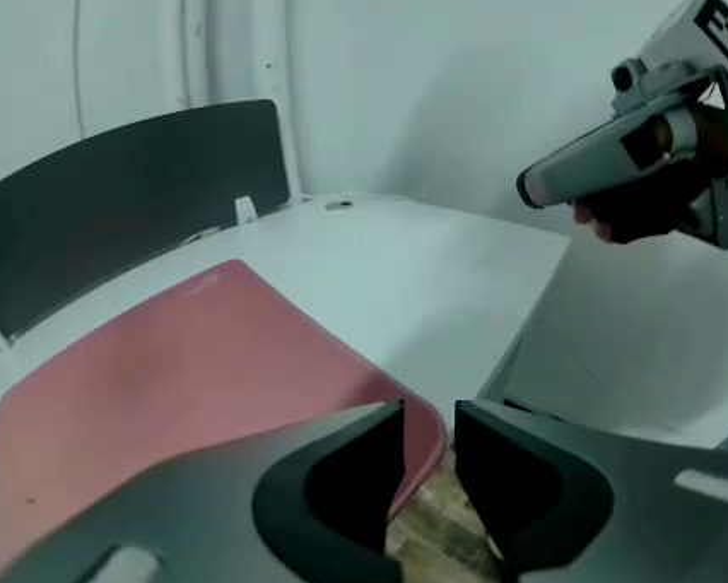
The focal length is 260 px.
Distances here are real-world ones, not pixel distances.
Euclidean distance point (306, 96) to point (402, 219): 0.500 m
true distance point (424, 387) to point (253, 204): 0.563 m
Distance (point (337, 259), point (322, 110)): 0.586 m
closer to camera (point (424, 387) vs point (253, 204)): point (424, 387)
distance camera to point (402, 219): 0.483 m
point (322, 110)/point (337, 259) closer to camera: point (337, 259)
